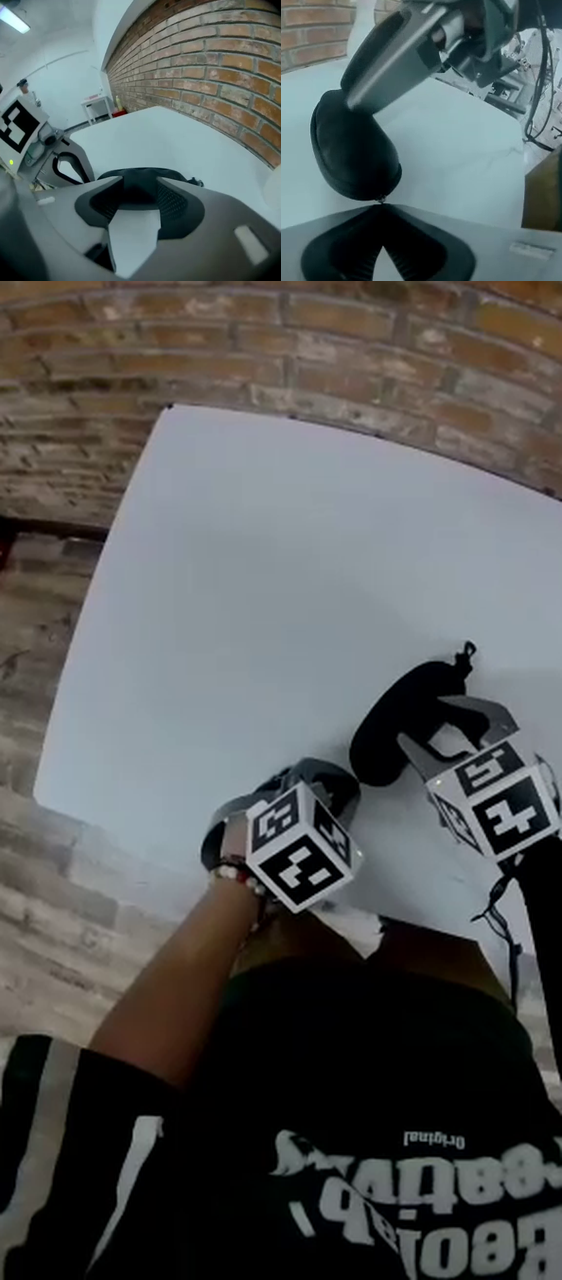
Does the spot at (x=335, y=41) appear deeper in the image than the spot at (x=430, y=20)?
Yep
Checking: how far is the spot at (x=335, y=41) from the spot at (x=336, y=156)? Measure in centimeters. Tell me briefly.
Roughly 48.9 cm.
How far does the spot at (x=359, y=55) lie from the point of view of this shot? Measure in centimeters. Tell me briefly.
The depth is 12.6 cm.
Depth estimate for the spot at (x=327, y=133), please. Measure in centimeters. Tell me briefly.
Depth: 11.0 cm.
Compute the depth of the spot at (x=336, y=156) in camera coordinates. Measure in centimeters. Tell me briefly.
The camera is 10.5 cm from the spot at (x=336, y=156).
